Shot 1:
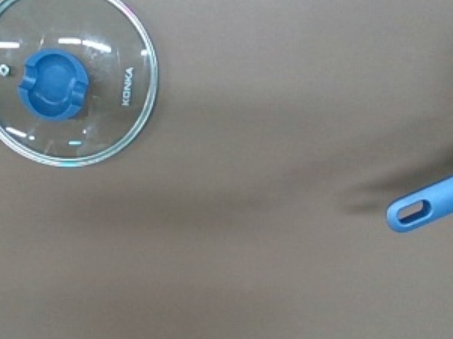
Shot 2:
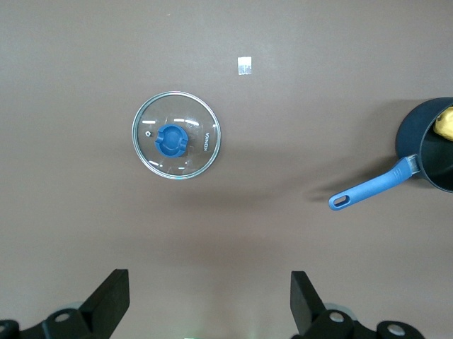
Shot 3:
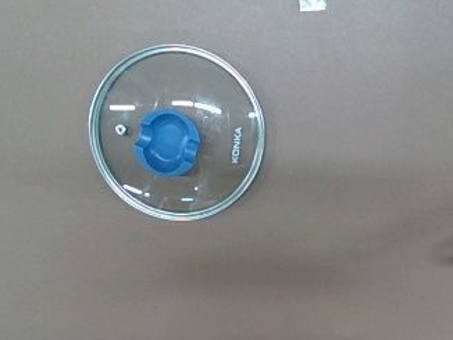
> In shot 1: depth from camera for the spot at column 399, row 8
53.3 centimeters
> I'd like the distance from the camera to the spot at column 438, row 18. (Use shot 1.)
53.9 centimeters
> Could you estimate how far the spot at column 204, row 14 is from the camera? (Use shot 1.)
51.9 centimeters
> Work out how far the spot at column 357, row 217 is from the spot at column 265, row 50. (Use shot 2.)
38.9 centimeters
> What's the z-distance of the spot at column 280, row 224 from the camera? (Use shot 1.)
58.4 centimeters
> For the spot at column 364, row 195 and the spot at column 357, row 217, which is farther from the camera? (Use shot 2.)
the spot at column 357, row 217
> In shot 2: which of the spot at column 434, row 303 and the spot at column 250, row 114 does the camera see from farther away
the spot at column 434, row 303
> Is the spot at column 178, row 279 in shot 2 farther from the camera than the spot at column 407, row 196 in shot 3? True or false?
true
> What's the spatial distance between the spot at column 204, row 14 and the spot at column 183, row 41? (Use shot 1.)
3.0 centimeters
